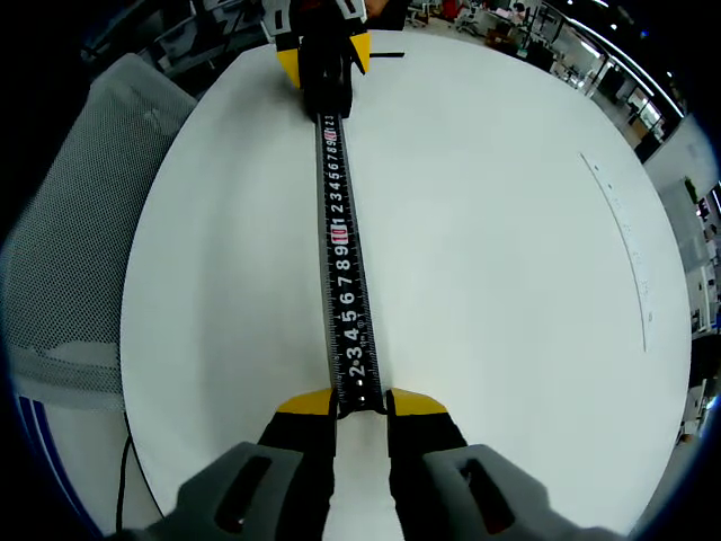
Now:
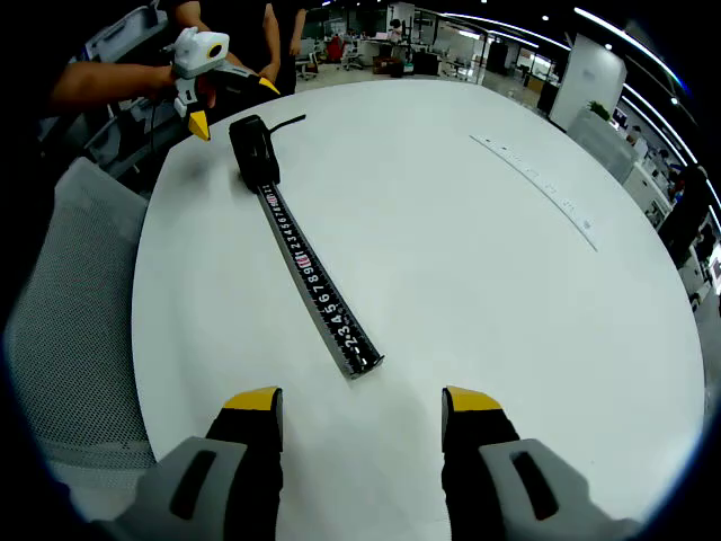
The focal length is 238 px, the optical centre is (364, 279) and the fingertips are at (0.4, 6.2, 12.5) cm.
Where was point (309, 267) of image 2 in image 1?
[343, 246]
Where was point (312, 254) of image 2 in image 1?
[354, 228]
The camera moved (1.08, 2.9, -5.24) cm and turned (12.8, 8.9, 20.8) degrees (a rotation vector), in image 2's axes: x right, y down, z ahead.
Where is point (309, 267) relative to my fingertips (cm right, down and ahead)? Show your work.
Same point in image 1: (343, 246)
Lens distortion: small
Corrected for the turn = (343, 246) rotated by (-12.8, -8.9, -20.8) degrees = (305, 315)
Shift in y = 315 - 267 = 48 px
Pixels from centre = 315 - 279 = 36 px
Depth = (focal length * move down - pixels from centre * move ahead) / shift = (238 * 2.9 - 36 * (-5.24)) / 48 = (690.2 - (-188.64)) / 48 = 878.84 / 48 = 18.3 cm
Right of the camera = (x - centre x) * depth / focal length = (309 - 364) * 18.3 / 238 = -4.2 cm
Down from the camera = (y - centre y) * depth / focal length = (267 - 279) * 18.3 / 238 = -0.9 cm
From the fingertips = (right, down, depth) - fingertips = (-4.2, -0.9, 18.3) - (0.4, 6.2, 12.5) = (-4.6, -7.1, 5.8) cm
Between the fingers? no
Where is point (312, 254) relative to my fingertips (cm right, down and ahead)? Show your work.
Same point in image 1: (354, 228)
Lens distortion: small
Corrected for the turn = (354, 228) rotated by (-12.8, -8.9, -20.8) degrees = (310, 294)
Shift in y = 294 - 254 = 40 px
Pixels from centre = 294 - 279 = 15 px
Depth = (focal length * move down - pixels from centre * move ahead) / shift = (238 * 2.9 - 15 * (-5.24)) / 40 = (690.2 - (-78.6)) / 40 = 768.8 / 40 = 19.2 cm
Right of the camera = (x - centre x) * depth / focal length = (312 - 364) * 19.2 / 238 = -4.2 cm
Down from the camera = (y - centre y) * depth / focal length = (254 - 279) * 19.2 / 238 = -2.0 cm
From the fingertips = (right, down, depth) - fingertips = (-4.2, -2.0, 19.2) - (0.4, 6.2, 12.5) = (-4.6, -8.2, 6.7) cm
Between the fingers? no
